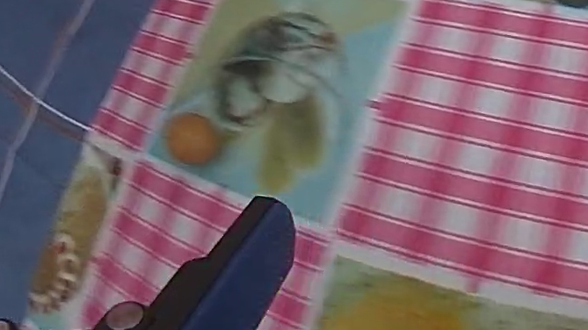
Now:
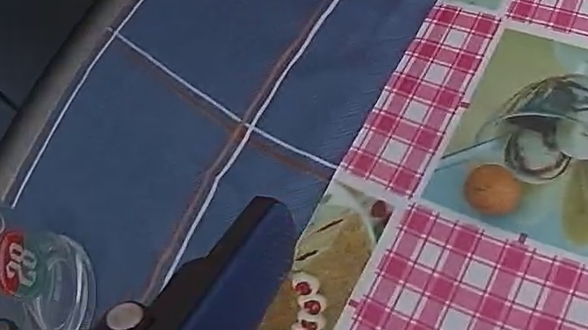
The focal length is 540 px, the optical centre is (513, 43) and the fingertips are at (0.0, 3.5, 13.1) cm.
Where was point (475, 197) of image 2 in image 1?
[171, 147]
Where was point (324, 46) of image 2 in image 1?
[96, 14]
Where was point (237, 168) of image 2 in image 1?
[27, 140]
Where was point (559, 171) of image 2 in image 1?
[260, 117]
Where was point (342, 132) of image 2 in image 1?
[96, 94]
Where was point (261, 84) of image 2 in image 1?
[48, 58]
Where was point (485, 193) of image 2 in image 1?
[174, 141]
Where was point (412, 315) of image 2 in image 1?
[135, 270]
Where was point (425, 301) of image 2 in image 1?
[144, 256]
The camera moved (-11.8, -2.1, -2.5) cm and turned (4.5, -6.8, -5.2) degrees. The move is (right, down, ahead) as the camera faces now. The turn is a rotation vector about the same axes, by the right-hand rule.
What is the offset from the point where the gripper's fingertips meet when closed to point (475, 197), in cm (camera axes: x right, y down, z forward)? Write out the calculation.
In image 1: (171, 147)
Lens distortion: too large to triangulate
Depth by eye ≈ 24.7 cm
Right of the camera ≈ -1.8 cm
Down from the camera ≈ 7.3 cm
From the fingertips = (right, down, depth) − fingertips = (-1.8, 7.3, 24.7) − (0.0, 3.5, 13.1) = (-1.8, 3.8, 11.6) cm
Would the fingertips close on that exact spot? no
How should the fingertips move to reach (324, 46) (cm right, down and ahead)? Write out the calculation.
In image 1: (96, 14)
Lens distortion: too large to triangulate
Depth by eye ≈ 33.5 cm
Right of the camera ≈ -12.2 cm
Down from the camera ≈ 0.2 cm
From the fingertips = (right, down, depth) − fingertips = (-12.2, 0.2, 33.5) − (0.0, 3.5, 13.1) = (-12.2, -3.3, 20.4) cm
Would the fingertips close on that exact spot? no
